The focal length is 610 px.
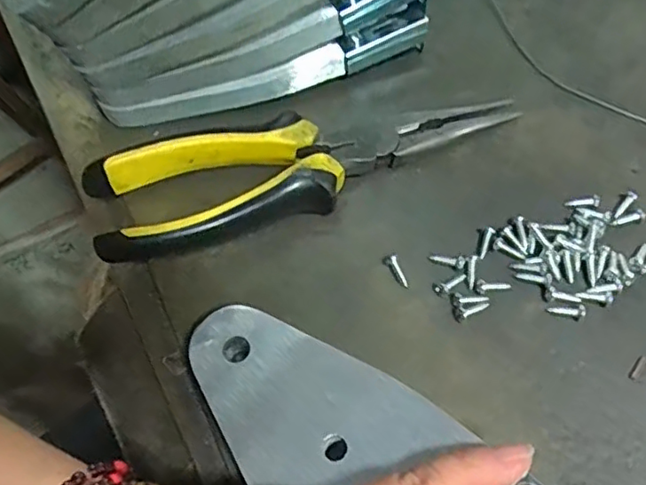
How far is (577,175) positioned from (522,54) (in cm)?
7.7

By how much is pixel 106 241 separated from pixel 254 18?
11.1 cm

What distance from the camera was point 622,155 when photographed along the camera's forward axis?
0.28m

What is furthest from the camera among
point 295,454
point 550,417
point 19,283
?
point 19,283

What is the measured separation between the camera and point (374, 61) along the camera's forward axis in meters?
0.30

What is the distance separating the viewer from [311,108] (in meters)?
0.29

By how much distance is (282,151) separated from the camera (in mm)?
266

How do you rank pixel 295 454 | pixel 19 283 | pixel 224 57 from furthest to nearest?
pixel 19 283, pixel 224 57, pixel 295 454

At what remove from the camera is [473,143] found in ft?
0.94

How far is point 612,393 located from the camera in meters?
0.23

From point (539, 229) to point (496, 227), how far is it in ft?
0.06

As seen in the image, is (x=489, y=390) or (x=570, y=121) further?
(x=570, y=121)

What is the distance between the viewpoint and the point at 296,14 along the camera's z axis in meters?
0.26

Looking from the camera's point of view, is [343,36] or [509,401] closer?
[509,401]

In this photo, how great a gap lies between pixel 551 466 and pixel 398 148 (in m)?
0.14

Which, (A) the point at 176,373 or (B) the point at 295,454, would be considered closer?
(B) the point at 295,454

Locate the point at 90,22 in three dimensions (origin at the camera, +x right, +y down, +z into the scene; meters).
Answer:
(-0.092, -0.087, 0.241)

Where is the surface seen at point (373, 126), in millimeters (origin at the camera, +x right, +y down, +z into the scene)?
(23, -52, 278)

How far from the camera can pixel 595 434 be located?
0.22 meters

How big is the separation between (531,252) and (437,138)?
2.61 inches

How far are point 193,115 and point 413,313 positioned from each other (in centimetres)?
13.9

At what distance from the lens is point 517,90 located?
30.3 cm

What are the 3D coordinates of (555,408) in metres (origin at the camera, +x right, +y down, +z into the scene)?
(0.085, 0.061, 0.227)
